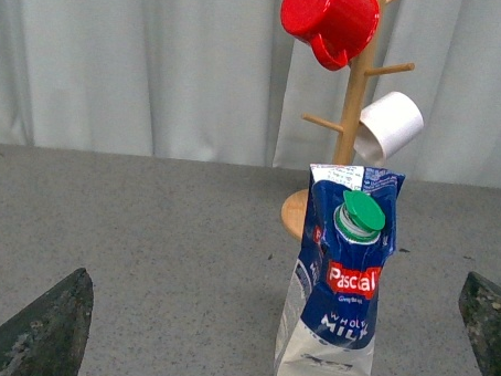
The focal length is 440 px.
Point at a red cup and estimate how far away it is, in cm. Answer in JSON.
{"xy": [329, 14], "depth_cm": 39.5}
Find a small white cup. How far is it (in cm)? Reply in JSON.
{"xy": [391, 121], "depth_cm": 50.9}
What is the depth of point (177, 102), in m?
0.684
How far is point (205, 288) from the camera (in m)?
0.486
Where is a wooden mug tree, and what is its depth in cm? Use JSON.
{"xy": [361, 64], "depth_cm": 46.6}
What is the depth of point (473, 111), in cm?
64.0
